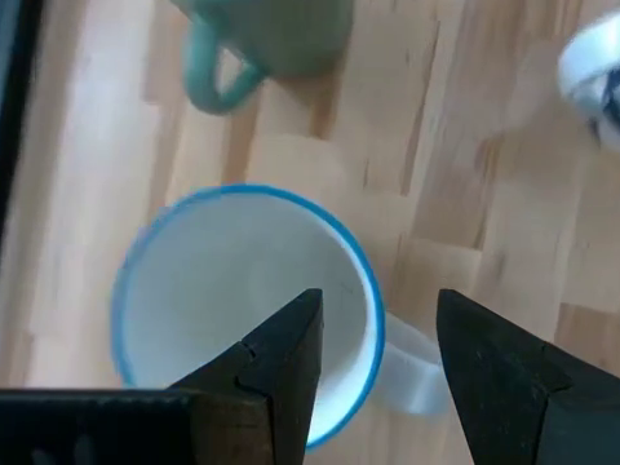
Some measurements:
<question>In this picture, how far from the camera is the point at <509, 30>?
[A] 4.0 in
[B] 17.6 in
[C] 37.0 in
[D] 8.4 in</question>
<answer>[D] 8.4 in</answer>
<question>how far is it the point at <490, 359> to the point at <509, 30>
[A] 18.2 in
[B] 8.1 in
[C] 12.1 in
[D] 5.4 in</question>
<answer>[B] 8.1 in</answer>
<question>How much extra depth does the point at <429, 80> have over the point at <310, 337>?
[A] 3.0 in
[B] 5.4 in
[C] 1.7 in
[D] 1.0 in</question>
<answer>[B] 5.4 in</answer>
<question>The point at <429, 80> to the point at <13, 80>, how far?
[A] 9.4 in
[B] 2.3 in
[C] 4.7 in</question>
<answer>[A] 9.4 in</answer>
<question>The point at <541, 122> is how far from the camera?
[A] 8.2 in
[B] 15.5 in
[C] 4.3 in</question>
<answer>[A] 8.2 in</answer>
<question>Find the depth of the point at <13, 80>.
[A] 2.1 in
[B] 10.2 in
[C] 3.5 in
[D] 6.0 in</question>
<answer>[B] 10.2 in</answer>
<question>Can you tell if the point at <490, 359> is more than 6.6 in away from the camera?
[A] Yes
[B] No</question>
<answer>[B] No</answer>
